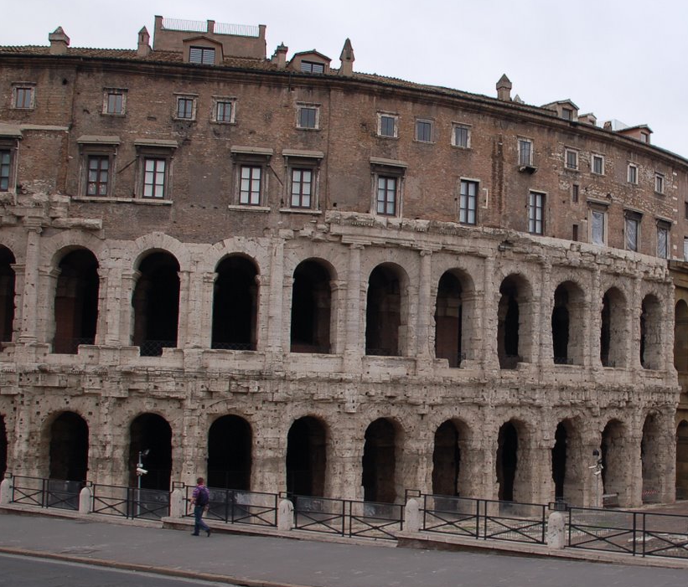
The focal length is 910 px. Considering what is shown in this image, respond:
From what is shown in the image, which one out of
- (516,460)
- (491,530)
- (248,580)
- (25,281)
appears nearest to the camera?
(248,580)

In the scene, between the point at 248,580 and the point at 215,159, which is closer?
the point at 248,580

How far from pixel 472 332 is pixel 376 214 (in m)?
5.93

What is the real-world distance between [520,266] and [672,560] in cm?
1910

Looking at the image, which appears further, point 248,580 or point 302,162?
point 302,162

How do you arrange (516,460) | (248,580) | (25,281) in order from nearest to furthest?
(248,580) → (25,281) → (516,460)

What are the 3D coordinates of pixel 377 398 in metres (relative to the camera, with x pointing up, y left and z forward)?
(-3.76, -1.20, 32.96)

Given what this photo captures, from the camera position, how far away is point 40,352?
105 feet

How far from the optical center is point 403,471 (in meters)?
33.6

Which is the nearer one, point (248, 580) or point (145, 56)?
point (248, 580)

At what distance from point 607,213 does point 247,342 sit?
655 inches

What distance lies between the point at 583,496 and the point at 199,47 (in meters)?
23.6

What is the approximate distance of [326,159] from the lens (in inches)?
1320

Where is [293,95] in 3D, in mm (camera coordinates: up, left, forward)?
(7328, 1863, 33743)

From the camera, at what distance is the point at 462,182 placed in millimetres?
35607

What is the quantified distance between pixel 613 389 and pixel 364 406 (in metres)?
12.2

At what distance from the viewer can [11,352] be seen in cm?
3186

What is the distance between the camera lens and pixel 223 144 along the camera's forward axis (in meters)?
33.1

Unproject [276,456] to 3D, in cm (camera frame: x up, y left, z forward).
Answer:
(-569, 234, 3192)

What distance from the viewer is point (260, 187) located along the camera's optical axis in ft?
109

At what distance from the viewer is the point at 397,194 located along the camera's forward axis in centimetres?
3439

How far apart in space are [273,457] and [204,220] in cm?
873

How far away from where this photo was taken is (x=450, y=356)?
3683 cm
